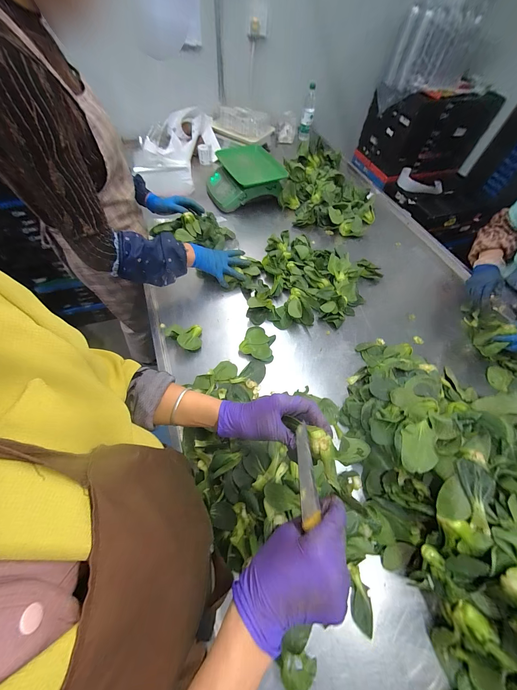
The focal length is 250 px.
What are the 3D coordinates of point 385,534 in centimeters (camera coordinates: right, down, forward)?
(23.7, 35.5, 46.1)

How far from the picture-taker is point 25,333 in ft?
0.582

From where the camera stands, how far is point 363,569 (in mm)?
448

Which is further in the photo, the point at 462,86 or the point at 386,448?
the point at 462,86

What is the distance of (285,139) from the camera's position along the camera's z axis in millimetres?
1300

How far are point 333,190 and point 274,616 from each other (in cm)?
123.3

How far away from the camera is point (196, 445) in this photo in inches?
20.56

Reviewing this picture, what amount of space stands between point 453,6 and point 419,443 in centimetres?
203.1

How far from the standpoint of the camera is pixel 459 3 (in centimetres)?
115.8

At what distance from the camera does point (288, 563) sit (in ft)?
0.809

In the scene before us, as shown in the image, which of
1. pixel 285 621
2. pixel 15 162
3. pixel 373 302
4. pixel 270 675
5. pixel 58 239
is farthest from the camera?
pixel 373 302

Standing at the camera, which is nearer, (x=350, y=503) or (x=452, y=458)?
(x=350, y=503)

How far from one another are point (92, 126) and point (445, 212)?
5.567 feet

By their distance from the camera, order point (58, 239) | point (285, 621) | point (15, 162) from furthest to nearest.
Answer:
point (58, 239) > point (15, 162) > point (285, 621)

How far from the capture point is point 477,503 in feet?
1.217

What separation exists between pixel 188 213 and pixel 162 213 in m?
0.118

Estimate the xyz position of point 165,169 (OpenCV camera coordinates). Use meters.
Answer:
(-0.424, -0.801, 1.122)

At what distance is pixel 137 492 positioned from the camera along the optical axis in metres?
0.207

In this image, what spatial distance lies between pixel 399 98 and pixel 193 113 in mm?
1142

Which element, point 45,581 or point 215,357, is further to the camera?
point 215,357

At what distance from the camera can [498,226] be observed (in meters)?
0.782

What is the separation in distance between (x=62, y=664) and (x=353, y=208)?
1210 millimetres

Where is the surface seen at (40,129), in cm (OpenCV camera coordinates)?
(-36.1, -35.6, 40.7)
